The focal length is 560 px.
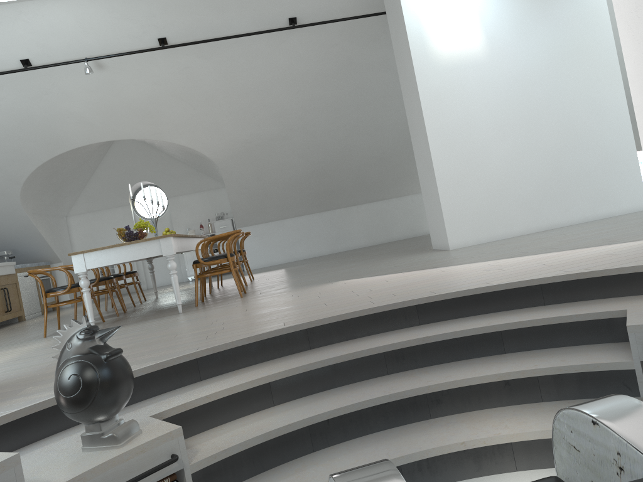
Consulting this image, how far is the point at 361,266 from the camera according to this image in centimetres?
701

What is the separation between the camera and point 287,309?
14.0 feet

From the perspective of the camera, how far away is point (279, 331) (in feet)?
11.3

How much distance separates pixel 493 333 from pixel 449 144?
4058mm

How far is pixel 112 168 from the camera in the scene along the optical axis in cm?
1135

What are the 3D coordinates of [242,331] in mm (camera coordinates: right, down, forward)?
(-519, 702, 3635)

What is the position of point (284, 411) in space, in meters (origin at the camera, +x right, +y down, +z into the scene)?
(-0.19, 0.98, 2.93)

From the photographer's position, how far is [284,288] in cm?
609

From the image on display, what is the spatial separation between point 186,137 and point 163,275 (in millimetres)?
4051

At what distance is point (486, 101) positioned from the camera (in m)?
6.93

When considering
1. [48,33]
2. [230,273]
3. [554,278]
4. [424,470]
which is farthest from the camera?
[230,273]

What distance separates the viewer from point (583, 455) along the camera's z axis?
148 cm

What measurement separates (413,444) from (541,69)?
5.81m

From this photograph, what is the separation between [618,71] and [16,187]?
30.8 feet

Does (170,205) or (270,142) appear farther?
(170,205)

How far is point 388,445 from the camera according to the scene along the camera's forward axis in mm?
2665

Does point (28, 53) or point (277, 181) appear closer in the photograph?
point (28, 53)

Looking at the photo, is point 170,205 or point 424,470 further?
point 170,205

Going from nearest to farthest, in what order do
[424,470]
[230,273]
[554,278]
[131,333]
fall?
1. [424,470]
2. [554,278]
3. [131,333]
4. [230,273]

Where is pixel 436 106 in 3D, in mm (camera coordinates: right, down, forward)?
(1414, -1456, 6866)

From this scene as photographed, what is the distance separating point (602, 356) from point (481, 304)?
0.85 metres

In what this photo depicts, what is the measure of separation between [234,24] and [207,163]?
10.5ft

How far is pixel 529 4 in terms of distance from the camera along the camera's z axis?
23.0 feet
